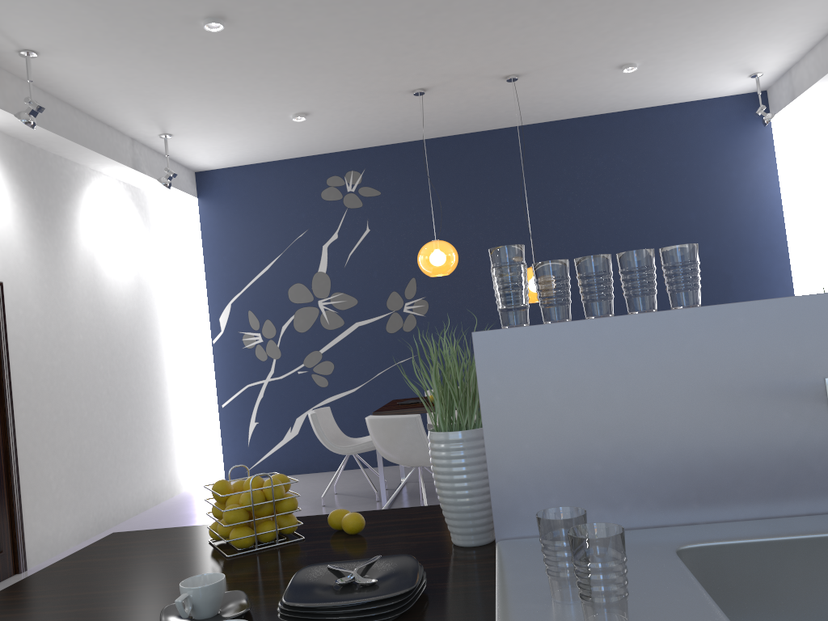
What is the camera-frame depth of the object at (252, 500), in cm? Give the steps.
Opposite edges: (239, 500), (265, 500)
Actual size parallel to the image plane ≈ 6.3 cm
Size in pixels = 265 − 239 = 26 px
Focal length ≈ 720 px
Distance from the camera = focal length × actual size / size in pixels = 720 × 6.3 / 26 = 174.5 cm
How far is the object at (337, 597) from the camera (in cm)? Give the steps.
Opposite edges: (283, 593), (426, 583)
Actual size parallel to the image plane ≈ 24.7 cm
Size in pixels = √((426 − 283)² + (593 − 583)²) = 143 px
Distance from the camera = focal length × actual size / size in pixels = 720 × 24.7 / 143 = 124.4 cm
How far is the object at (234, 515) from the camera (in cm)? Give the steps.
Opposite edges: (223, 515), (249, 515)
Actual size parallel to the image plane ≈ 6.2 cm
Size in pixels = 249 − 223 = 26 px
Distance from the camera = focal length × actual size / size in pixels = 720 × 6.2 / 26 = 171.7 cm
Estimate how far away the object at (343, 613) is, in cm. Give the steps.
Opposite edges: (278, 616), (424, 589)
Actual size parallel to the image plane ≈ 25.7 cm
Size in pixels = √((424 − 278)² + (616 − 589)²) = 148 px
Distance from the camera = focal length × actual size / size in pixels = 720 × 25.7 / 148 = 125.0 cm
